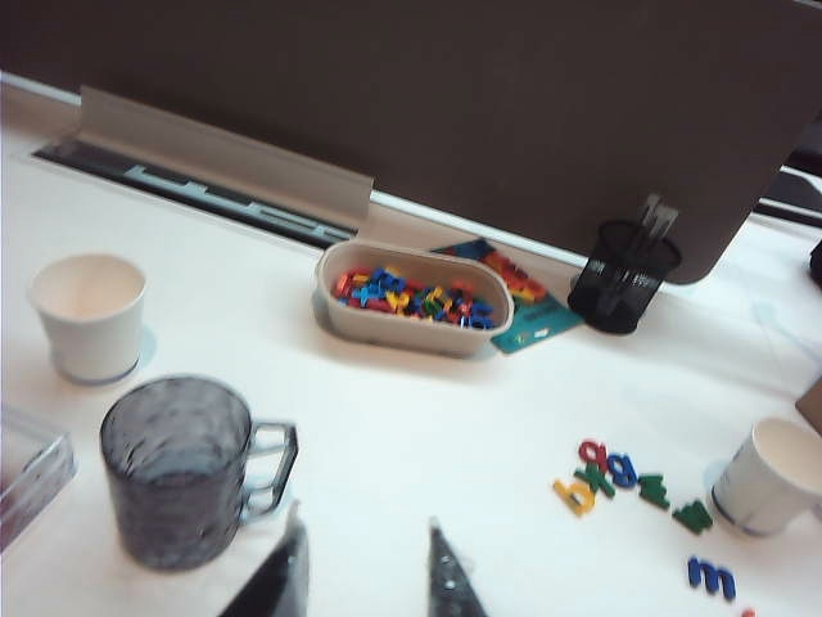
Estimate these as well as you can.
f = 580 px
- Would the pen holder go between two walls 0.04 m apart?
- No.
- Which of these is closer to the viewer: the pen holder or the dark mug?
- The dark mug.
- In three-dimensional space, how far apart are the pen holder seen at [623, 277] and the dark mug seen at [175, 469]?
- 0.461 m.
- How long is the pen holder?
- 0.113 m.
